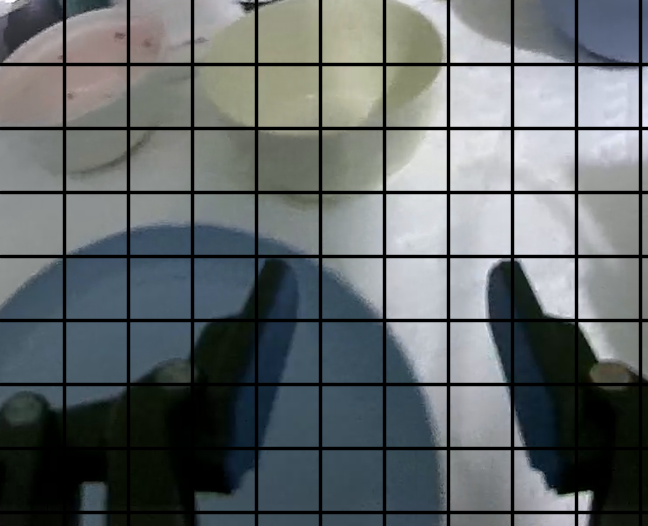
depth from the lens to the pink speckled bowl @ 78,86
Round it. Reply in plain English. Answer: About 32 centimeters from the camera.
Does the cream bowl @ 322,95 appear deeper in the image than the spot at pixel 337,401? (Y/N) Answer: Y.
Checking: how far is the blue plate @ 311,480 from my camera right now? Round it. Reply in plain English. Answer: Approximately 17 centimeters.
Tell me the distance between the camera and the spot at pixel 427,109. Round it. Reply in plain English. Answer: It's roughly 22 centimeters from the lens.
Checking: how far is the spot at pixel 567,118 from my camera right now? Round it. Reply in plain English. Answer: Its depth is about 28 centimeters.
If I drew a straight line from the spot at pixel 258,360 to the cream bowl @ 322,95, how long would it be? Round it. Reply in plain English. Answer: About 24 centimeters apart.
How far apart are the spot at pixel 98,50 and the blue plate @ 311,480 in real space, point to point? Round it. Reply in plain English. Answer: The distance is about 29 centimeters.
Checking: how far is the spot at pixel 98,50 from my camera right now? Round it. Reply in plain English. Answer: Approximately 31 centimeters.
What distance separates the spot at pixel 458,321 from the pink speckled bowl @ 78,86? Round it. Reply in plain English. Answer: Around 28 centimeters, point to point.
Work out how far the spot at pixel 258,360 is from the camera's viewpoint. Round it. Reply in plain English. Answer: The depth is 9 centimeters.
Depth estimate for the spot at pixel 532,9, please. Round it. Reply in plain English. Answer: That's 35 centimeters.
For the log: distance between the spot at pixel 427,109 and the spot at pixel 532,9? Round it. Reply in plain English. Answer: 21 centimeters or so.
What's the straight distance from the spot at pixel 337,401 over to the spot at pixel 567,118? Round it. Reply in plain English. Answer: About 21 centimeters apart.
